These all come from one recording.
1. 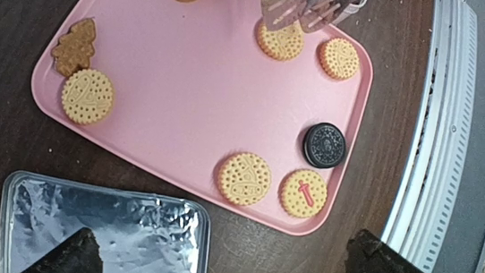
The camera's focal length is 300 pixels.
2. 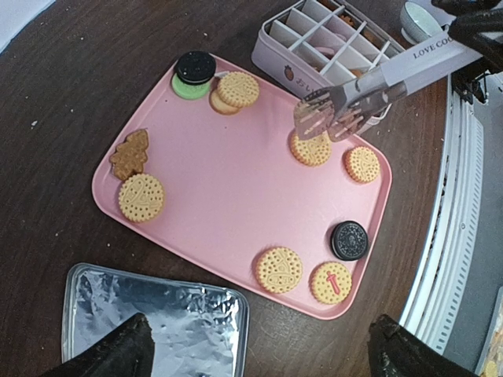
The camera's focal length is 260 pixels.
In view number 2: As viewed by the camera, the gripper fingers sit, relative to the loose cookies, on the right.
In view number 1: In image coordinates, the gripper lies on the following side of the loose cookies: right.
